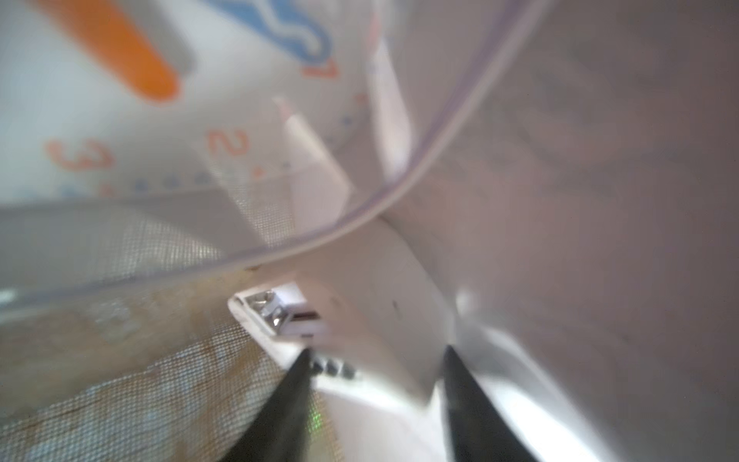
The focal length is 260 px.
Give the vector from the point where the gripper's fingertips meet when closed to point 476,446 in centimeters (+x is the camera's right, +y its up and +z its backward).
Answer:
(2.3, 0.5, 3.8)

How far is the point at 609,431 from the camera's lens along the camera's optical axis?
73 millimetres

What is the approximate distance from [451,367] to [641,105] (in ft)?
0.237

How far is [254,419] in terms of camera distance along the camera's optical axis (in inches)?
2.56

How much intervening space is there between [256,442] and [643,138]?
9.4 centimetres

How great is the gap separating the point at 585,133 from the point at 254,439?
0.091m

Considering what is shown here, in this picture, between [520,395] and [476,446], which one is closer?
[476,446]

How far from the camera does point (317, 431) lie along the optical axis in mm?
64

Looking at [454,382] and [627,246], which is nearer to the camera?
[627,246]

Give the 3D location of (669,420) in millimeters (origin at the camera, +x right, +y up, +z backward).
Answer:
(72, -43, -62)

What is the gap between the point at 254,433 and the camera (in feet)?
0.198

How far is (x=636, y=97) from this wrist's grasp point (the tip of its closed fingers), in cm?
9.8

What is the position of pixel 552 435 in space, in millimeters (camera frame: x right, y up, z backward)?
(62, -66, -87)

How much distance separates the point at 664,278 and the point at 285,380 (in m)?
0.093

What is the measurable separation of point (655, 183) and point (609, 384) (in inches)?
2.05

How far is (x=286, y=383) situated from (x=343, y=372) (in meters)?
0.018

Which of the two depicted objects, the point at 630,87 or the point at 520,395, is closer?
the point at 630,87

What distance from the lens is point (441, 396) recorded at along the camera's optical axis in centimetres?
7.1

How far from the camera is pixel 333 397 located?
0.710ft

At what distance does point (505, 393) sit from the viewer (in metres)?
0.093

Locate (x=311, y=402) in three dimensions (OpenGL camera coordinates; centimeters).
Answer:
(-1.5, -4.4, -6.9)

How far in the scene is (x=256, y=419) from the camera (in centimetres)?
6.5

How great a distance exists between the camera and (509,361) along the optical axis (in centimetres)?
8.5
